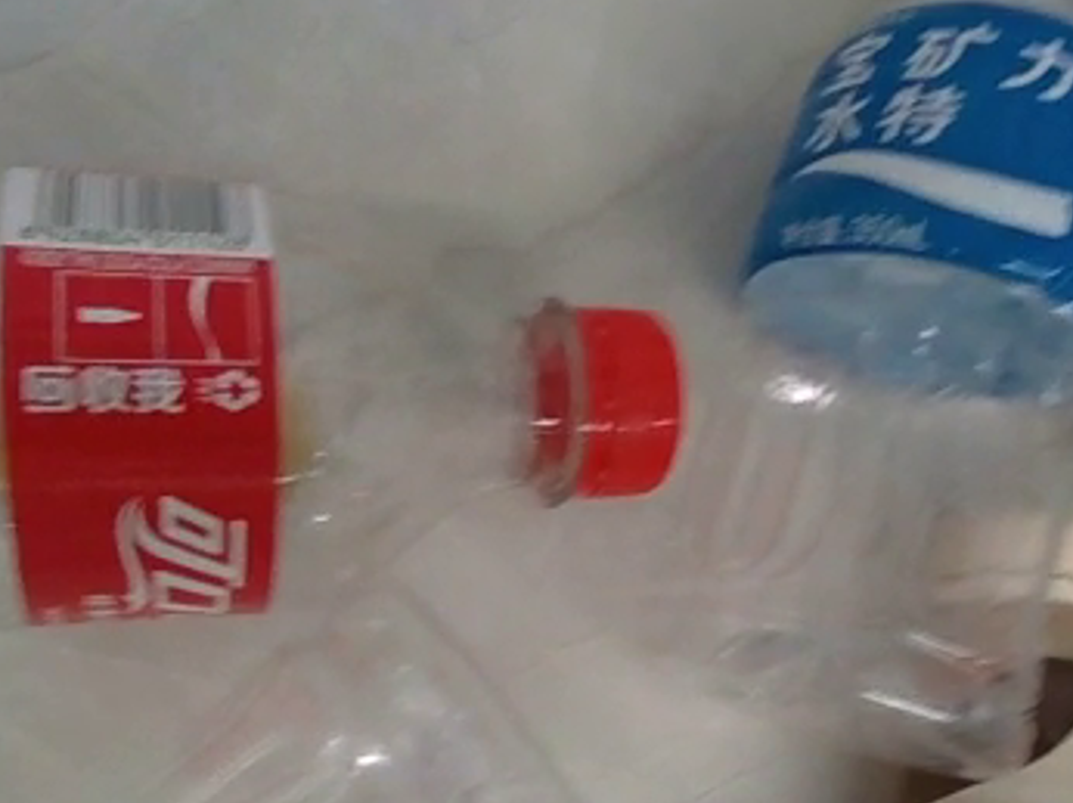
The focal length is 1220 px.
To bring the red label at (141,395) to the blue-labelled bottle, is the motion to the right or to the left in the image?
[A] left
[B] right
B
Do you think the red label is too wide for the gripper fingers if they open to 2cm?
[A] No
[B] Yes
B
Toward the blue-labelled bottle in the image: is the red label moved up or down?
[A] up
[B] down
A
